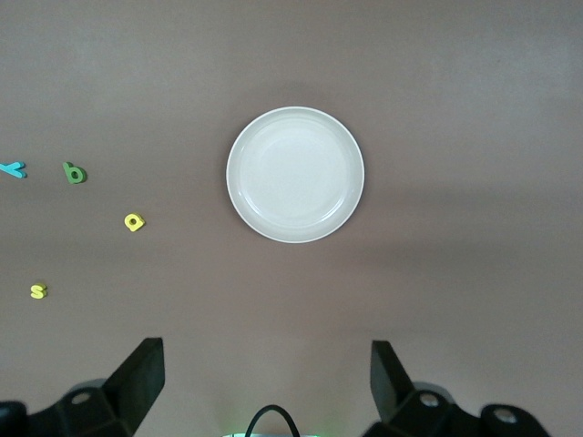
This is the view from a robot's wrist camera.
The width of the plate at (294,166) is 19.8 centimeters.
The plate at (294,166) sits 52.2 centimeters from the camera.
